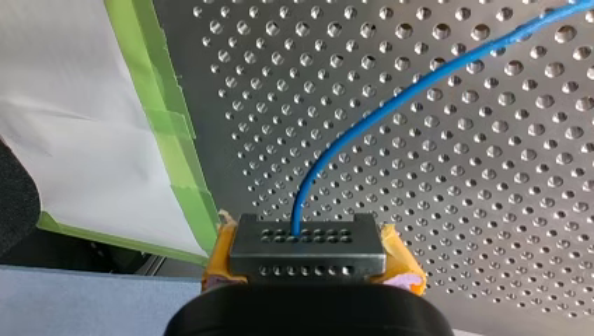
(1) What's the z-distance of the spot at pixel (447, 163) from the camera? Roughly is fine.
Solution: ~29 centimeters
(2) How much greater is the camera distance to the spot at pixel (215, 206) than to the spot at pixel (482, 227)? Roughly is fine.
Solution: ~10 centimeters
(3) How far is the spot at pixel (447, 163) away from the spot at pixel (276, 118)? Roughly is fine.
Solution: ~13 centimeters
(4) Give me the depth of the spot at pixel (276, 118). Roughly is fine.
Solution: ~32 centimeters
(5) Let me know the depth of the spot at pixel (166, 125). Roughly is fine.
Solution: ~36 centimeters
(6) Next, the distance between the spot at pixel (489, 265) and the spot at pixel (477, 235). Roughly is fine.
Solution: ~4 centimeters
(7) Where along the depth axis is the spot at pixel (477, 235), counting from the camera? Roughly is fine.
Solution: ~33 centimeters
